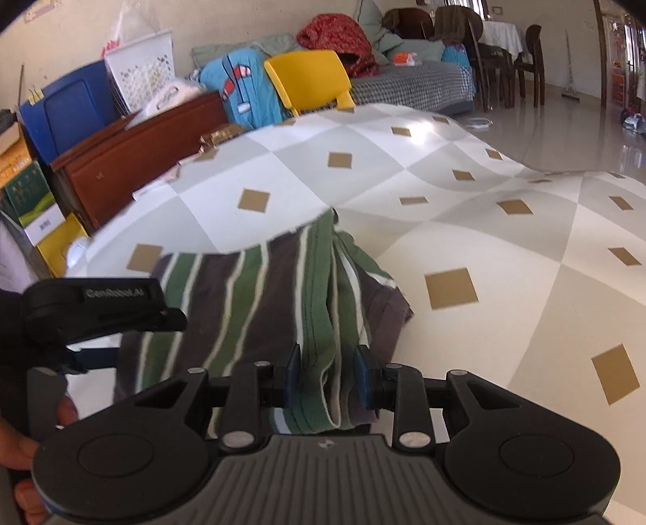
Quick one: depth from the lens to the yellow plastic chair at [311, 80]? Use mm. 698 millimeters
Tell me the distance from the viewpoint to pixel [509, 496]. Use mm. 36 millimeters
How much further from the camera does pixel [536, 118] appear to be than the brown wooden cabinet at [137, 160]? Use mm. 1059 millimeters
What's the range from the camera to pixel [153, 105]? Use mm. 607 millimeters
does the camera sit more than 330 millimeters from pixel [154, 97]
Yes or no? yes
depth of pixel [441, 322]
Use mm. 225 millimeters
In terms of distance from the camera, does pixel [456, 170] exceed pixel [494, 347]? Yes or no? yes
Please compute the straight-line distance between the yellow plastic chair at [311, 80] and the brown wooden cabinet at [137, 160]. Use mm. 503 millimeters
